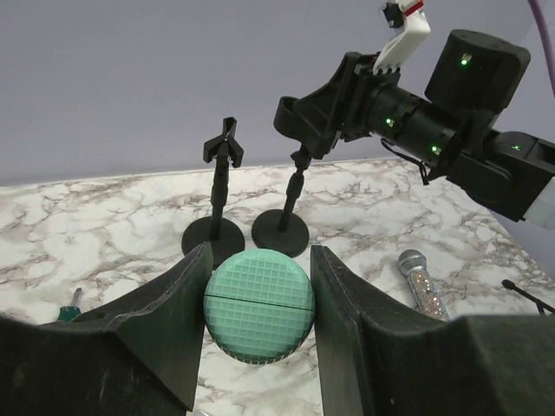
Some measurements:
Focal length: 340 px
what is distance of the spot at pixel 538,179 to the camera 28.9 cm
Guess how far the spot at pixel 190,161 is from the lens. 70.7 cm
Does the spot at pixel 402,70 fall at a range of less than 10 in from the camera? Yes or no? no
